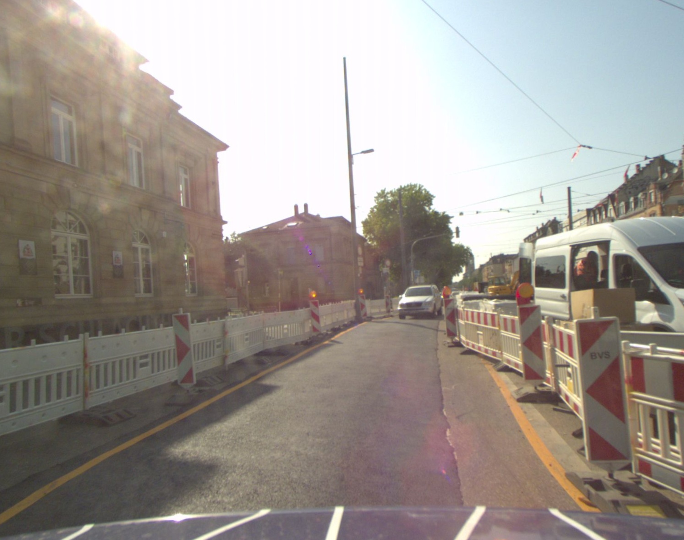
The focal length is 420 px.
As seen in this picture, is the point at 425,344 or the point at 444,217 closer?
the point at 425,344

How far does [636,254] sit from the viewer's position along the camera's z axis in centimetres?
718

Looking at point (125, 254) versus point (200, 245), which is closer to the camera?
point (125, 254)

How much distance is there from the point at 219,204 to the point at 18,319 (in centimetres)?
1347

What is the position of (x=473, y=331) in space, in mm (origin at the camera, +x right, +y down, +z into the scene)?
(2869, 1356, 9072)

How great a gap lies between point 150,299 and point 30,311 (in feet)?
16.5

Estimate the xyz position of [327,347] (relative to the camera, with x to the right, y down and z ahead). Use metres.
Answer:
(-0.41, 2.21, 11.68)

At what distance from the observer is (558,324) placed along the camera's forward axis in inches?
365

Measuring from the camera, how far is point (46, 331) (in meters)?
11.7

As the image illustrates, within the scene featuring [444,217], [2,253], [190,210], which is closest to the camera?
[2,253]

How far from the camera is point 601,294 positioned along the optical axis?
9385 mm

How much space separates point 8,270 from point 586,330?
44.9ft

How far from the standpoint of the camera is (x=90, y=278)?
565 inches

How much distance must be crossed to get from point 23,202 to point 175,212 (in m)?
7.77

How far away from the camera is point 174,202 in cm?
1854

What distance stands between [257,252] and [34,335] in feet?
117

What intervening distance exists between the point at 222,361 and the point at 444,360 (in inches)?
209

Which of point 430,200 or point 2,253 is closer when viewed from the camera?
point 2,253

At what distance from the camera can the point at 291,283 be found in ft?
174

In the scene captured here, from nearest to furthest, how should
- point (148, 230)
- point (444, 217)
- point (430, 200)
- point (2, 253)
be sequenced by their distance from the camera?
1. point (2, 253)
2. point (148, 230)
3. point (444, 217)
4. point (430, 200)

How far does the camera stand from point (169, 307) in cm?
1789

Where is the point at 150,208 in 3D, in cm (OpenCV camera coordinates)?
(-784, -247, 1721)

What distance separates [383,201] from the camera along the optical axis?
62279mm
